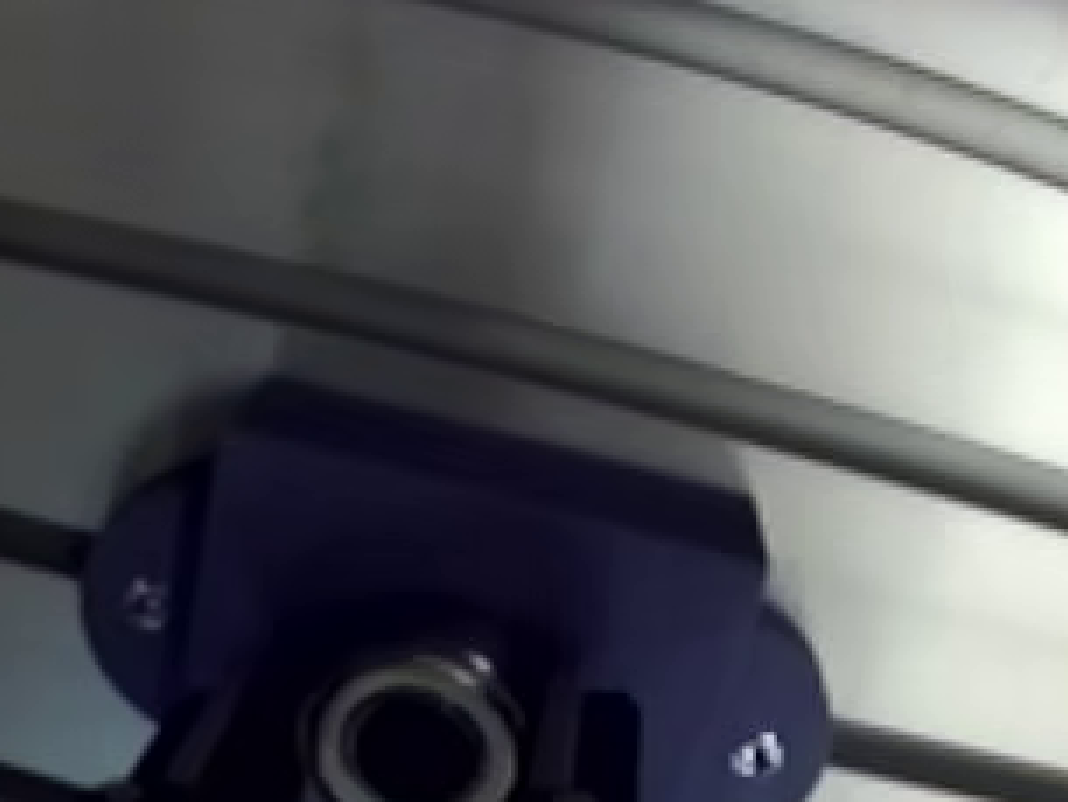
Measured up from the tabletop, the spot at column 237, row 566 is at 2.5 centimetres.
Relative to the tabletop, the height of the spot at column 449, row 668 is 3.5 centimetres.
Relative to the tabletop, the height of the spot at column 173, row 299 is 0.0 centimetres.
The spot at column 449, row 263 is 0.0 centimetres above the tabletop.
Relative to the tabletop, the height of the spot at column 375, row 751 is 3.5 centimetres.
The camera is 18.6 centimetres above the tabletop.
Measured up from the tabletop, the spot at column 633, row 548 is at 2.4 centimetres.
